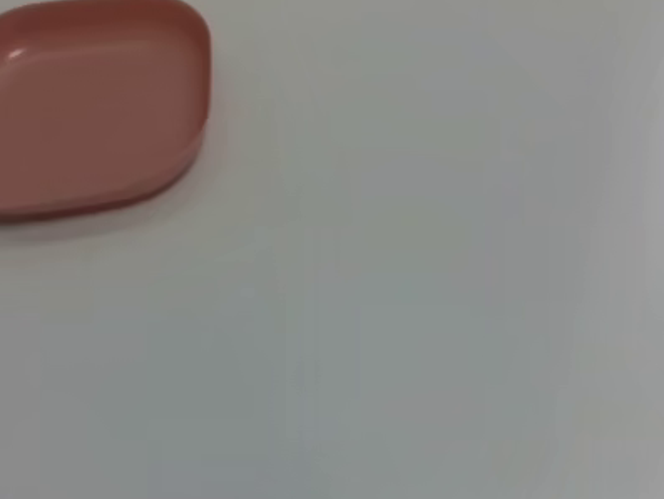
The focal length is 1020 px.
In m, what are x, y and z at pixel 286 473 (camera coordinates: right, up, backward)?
(-0.017, -0.085, -0.384)

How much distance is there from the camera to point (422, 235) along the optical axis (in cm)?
46.2

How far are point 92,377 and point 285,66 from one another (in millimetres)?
209

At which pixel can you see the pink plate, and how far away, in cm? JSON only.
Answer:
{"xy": [74, 104], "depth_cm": 53.5}

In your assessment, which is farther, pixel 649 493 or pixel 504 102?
pixel 504 102

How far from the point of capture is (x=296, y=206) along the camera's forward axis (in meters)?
0.478

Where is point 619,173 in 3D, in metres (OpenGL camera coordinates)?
(0.136, 0.036, -0.483)

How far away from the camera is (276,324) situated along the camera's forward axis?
432mm

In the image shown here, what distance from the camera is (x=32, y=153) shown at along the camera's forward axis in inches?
20.14

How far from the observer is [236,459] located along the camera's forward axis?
389 millimetres

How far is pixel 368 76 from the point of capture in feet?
1.764

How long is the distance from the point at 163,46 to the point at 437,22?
0.149m

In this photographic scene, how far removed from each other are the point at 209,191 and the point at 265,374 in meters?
0.110

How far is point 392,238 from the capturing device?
18.17 inches

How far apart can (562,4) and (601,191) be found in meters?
0.145

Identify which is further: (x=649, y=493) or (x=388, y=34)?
(x=388, y=34)

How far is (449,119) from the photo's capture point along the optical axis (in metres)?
0.513
